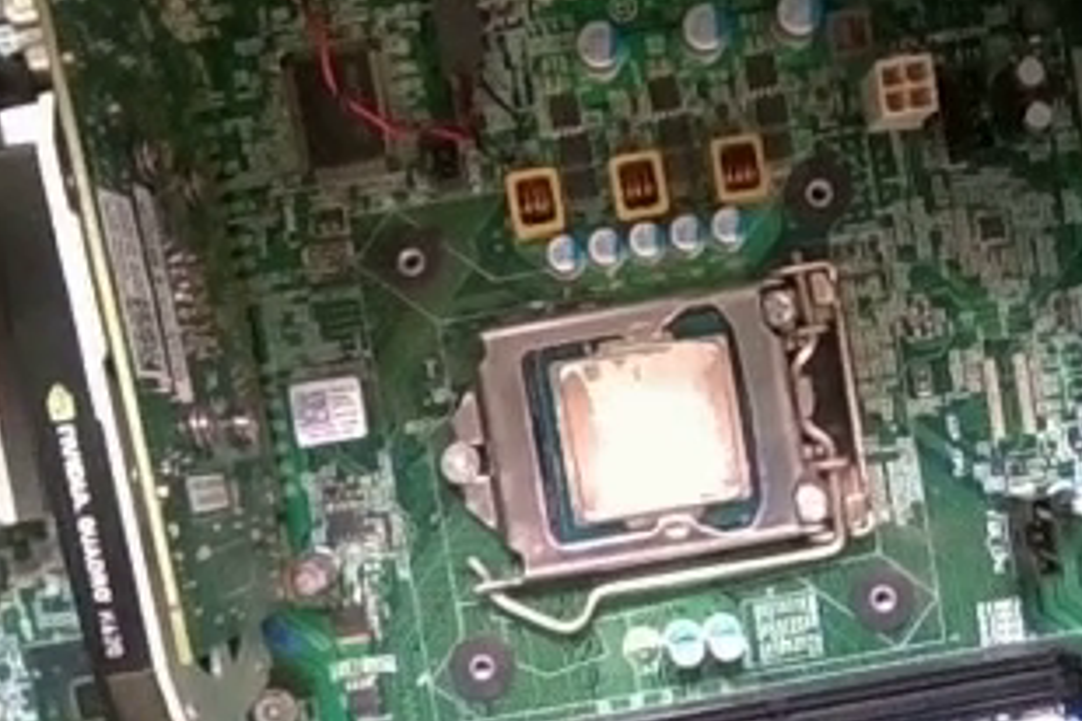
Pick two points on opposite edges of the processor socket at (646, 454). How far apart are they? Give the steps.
Physical size: about 7.4 cm
Opposite edges: (461, 492), (856, 411)
Size in pixels = sqrt((856 - 461)^2 + (492 - 411)^2) = 403 px
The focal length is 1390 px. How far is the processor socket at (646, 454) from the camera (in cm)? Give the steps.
Depth = focal length * physical size / size in pixels = 1390 * 7.4 / 403 = 25.5 cm
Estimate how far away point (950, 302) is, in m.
0.254
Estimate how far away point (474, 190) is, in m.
0.252
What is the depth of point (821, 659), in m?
0.257
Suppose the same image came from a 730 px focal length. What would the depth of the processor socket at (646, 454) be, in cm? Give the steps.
Depth = focal length * physical size / size in pixels = 730 * 7.4 / 403 = 13.4 cm
